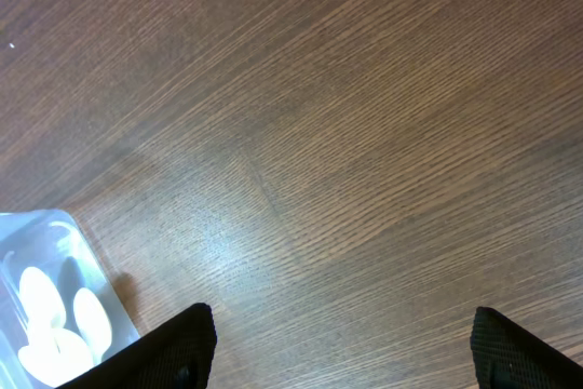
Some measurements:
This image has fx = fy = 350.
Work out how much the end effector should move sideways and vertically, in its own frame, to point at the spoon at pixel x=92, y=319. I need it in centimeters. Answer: 20 left; 14 down
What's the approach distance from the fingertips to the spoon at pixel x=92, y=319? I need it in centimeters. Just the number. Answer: 14
